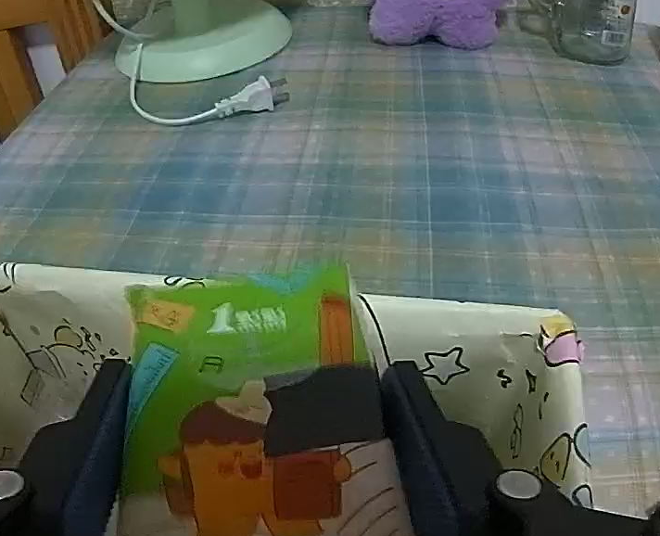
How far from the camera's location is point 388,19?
1.552 ft

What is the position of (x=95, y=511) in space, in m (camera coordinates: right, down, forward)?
(-0.036, 0.039, 0.079)

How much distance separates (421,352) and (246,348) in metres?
0.06

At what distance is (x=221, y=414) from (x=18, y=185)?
346mm

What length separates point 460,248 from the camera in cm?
30.4

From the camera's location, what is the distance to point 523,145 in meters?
0.37

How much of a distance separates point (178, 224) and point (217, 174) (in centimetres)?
5.0

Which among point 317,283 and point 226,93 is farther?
point 226,93

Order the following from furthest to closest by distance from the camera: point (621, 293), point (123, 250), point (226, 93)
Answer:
point (226, 93) > point (123, 250) > point (621, 293)

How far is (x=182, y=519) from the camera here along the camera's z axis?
88mm

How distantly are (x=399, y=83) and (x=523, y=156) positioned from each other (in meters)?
0.13

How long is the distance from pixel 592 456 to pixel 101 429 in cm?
20.2

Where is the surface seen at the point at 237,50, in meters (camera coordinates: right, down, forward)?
(-0.078, -0.191, 0.471)

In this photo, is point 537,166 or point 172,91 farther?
point 172,91

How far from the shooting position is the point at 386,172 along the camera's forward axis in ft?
1.17

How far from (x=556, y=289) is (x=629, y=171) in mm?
133

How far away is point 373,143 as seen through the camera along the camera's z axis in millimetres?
378

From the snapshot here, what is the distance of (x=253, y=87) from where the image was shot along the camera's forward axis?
0.40m

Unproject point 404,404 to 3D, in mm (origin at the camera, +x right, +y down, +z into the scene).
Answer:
(14, 25, 103)

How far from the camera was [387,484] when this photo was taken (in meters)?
0.09

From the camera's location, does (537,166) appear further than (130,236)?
Yes

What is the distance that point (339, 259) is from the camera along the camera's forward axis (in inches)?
11.92

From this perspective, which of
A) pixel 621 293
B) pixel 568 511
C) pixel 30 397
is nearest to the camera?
pixel 568 511
